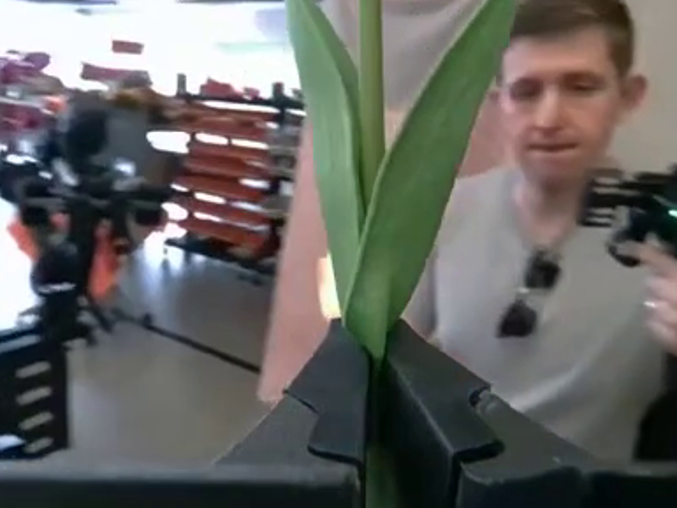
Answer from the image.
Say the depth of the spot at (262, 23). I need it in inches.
Roughly 152 in from the viewpoint.
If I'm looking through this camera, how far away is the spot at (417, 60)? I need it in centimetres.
Roughly 186 cm from the viewpoint.
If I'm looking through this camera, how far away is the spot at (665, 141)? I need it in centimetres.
Somewhere near 161 cm.
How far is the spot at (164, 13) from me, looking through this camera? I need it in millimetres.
I'd say 4178 mm.
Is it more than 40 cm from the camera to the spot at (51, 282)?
yep
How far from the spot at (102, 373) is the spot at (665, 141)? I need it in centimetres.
Roughly 227 cm.
